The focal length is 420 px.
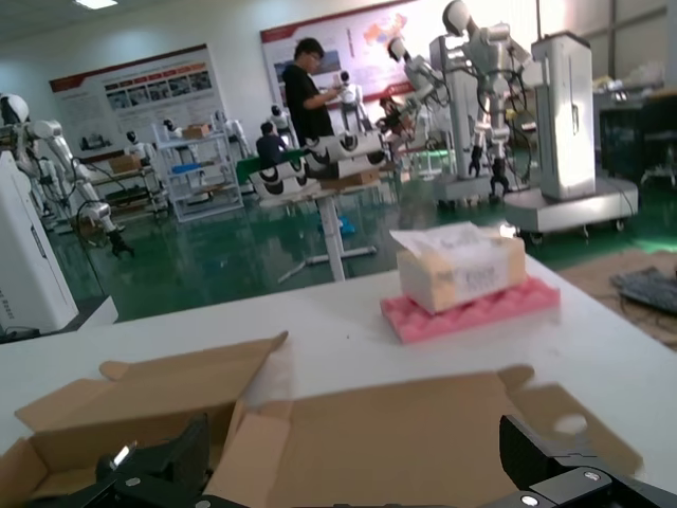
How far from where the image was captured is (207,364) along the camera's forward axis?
0.601 metres

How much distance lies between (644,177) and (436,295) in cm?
308.3

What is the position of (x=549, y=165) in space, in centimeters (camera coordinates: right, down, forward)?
(118.5, -51.3, 233.4)

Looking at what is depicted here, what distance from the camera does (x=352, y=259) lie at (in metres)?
2.859

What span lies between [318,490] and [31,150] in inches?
111.76

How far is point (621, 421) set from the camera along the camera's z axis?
364 millimetres

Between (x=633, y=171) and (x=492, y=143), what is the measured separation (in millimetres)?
1437

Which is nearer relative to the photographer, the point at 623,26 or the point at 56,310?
the point at 56,310

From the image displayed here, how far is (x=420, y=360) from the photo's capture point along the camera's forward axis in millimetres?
519

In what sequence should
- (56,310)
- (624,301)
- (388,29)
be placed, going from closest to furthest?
(624,301), (56,310), (388,29)

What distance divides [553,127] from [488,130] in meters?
0.336

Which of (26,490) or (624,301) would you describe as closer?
(26,490)

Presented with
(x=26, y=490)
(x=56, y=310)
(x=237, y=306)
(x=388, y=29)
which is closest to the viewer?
(x=26, y=490)

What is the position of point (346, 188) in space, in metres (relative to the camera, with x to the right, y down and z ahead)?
(0.026, -0.298, 1.841)

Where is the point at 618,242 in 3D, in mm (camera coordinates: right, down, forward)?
(1422, -68, 2100)

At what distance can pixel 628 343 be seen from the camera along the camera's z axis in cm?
46.0

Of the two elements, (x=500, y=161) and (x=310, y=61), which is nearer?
(x=500, y=161)

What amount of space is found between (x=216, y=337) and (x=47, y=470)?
0.975 feet

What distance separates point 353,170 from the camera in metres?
1.809

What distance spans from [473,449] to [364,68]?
5.760 metres

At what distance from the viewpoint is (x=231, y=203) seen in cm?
598.8

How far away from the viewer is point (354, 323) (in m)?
0.648

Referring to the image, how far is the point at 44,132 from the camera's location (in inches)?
93.17
